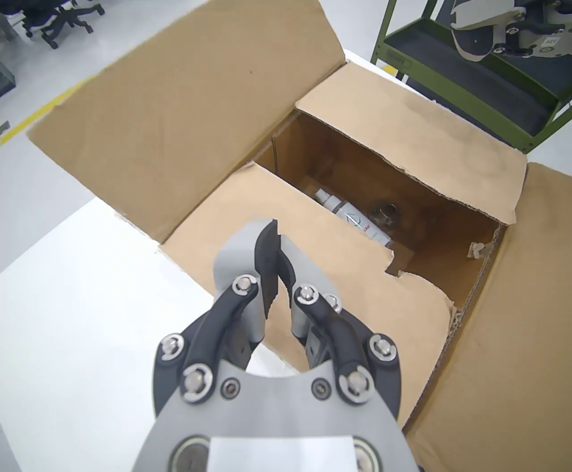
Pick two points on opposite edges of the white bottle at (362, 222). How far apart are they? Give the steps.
True size ~ 13.8 cm
Opposite edges: (317, 191), (390, 242)
Size in the image = sqrt((390 - 317)**2 + (242 - 191)**2) = 89 px
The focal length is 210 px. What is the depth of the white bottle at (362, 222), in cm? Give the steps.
Distance from the camera = focal length * true size / size in the image = 210 * 13.8 / 89 = 32.6 cm
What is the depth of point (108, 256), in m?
0.35
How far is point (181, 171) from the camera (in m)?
0.19
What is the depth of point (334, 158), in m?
0.40
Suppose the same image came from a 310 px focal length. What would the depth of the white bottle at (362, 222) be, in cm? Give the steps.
Distance from the camera = focal length * true size / size in the image = 310 * 13.8 / 89 = 48.1 cm
